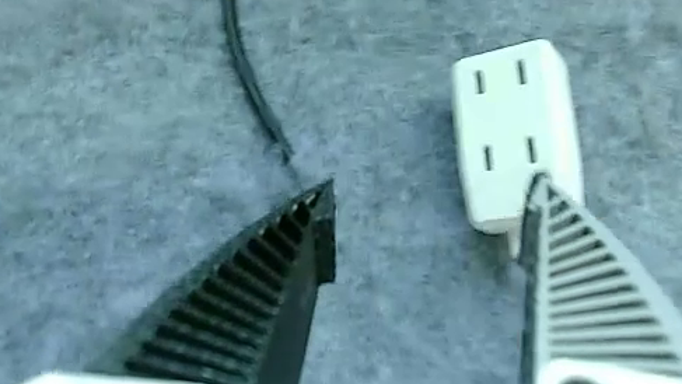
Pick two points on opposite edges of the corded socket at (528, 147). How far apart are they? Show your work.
Actual size ≈ 3.3 cm
Edge pixels: (456, 158), (577, 141)
Size in the image = √((577 - 456)² + (158 - 141)²) = 122 px
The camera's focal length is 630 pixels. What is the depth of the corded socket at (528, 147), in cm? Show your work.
Distance = focal length · actual size / size in the image = 630 · 3.3 / 122 = 17.0 cm
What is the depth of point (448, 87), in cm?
20.0
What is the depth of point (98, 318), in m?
0.173
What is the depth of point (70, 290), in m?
0.175
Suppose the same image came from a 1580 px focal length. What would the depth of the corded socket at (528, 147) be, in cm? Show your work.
Distance = focal length · actual size / size in the image = 1580 · 3.3 / 122 = 42.7 cm
